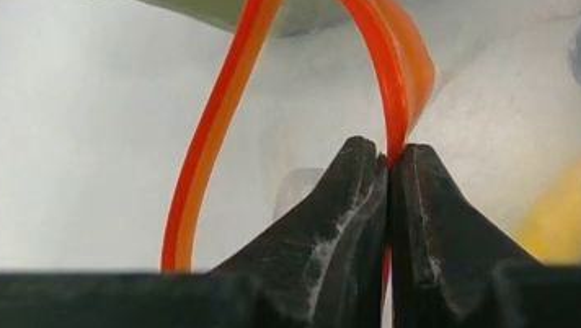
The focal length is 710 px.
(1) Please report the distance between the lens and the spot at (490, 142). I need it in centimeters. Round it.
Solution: The spot at (490, 142) sits about 38 centimeters away.
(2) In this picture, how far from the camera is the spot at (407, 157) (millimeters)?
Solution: Depth: 127 millimeters.
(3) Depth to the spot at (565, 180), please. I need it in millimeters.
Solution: About 363 millimeters.
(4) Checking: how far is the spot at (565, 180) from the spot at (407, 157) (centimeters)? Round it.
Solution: I'd say 27 centimeters.
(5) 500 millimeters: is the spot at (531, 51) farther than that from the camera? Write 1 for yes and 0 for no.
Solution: 0
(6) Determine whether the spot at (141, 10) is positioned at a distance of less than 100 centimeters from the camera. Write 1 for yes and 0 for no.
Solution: 1
